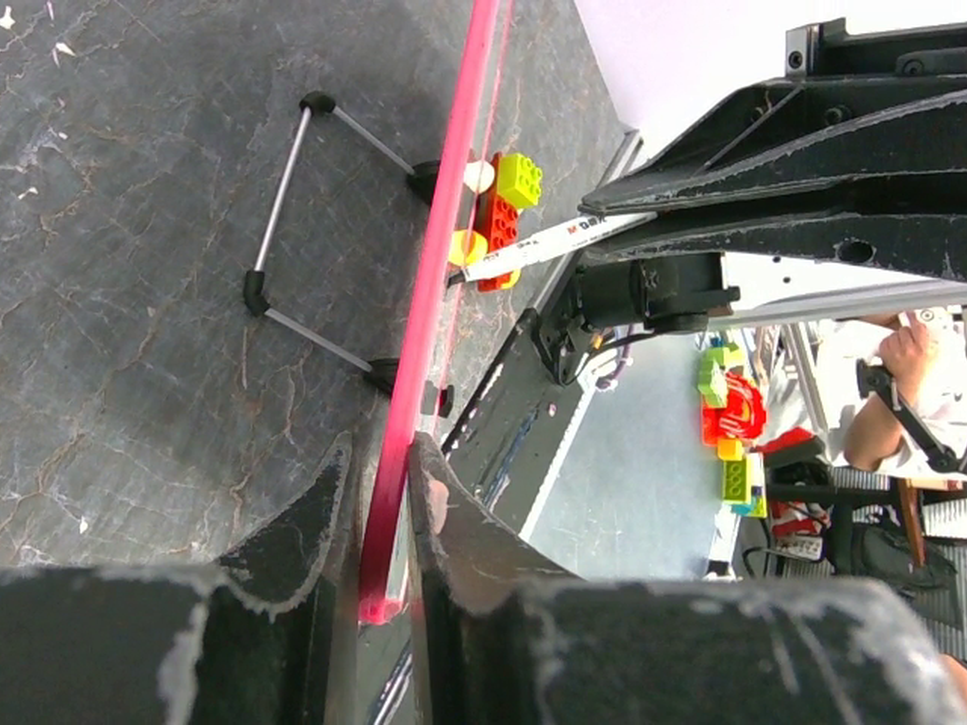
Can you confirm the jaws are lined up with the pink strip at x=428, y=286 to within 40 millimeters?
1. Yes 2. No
1.
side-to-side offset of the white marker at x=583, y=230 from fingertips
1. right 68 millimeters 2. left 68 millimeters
1.
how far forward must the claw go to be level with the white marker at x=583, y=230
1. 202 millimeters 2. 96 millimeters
2.
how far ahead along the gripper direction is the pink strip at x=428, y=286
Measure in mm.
24 millimeters
